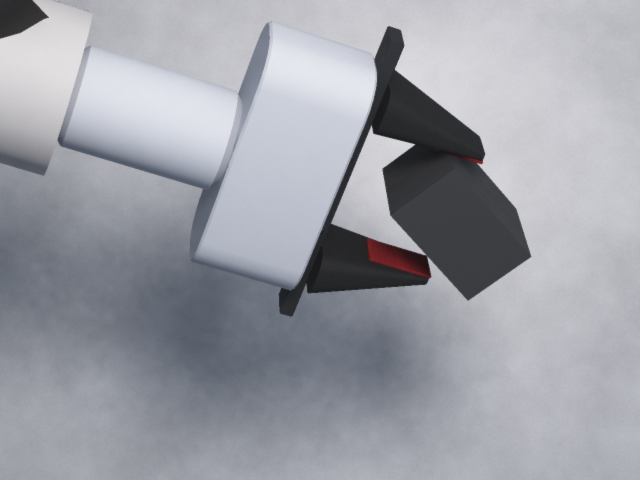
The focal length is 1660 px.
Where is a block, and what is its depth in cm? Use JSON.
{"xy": [455, 217], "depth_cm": 66.4}
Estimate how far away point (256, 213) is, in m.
0.66
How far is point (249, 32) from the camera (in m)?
0.95
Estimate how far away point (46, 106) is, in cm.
62.0
